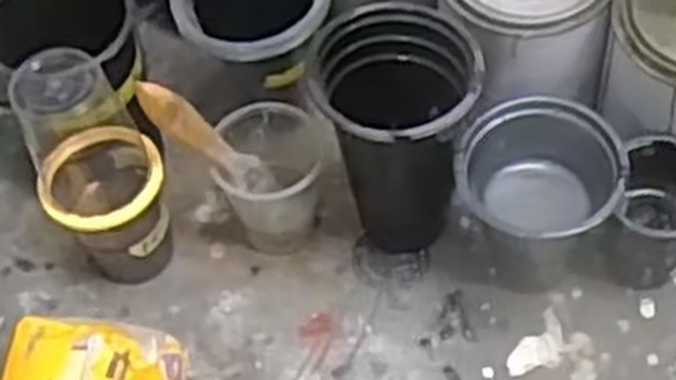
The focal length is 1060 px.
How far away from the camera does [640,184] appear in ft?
2.076

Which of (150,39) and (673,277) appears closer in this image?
(673,277)

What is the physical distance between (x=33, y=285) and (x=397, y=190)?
0.241m

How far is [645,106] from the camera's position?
2.057ft

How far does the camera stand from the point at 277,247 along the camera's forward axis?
26.99 inches

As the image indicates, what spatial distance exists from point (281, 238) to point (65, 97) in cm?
17.9

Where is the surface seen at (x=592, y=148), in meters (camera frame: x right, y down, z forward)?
(0.148, -0.024, 0.607)

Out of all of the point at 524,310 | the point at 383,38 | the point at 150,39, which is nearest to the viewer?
the point at 383,38

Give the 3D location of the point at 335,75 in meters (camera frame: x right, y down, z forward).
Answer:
(-0.001, -0.063, 0.591)

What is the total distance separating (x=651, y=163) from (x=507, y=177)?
94mm

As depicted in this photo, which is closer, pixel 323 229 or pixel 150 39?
pixel 323 229

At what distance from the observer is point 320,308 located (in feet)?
2.170

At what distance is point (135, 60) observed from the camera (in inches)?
25.39

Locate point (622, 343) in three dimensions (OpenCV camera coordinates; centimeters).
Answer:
(17.2, 9.2, 62.4)

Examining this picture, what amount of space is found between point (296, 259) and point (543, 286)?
15.8 centimetres

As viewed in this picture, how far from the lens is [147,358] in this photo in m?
0.607

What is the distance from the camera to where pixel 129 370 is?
1.962 feet

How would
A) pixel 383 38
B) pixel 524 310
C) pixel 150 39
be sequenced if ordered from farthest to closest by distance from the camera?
pixel 150 39 > pixel 524 310 > pixel 383 38

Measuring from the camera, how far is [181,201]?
2.330 feet

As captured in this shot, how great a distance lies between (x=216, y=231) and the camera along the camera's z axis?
27.40 inches

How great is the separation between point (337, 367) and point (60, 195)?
0.619ft

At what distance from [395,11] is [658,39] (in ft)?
0.493
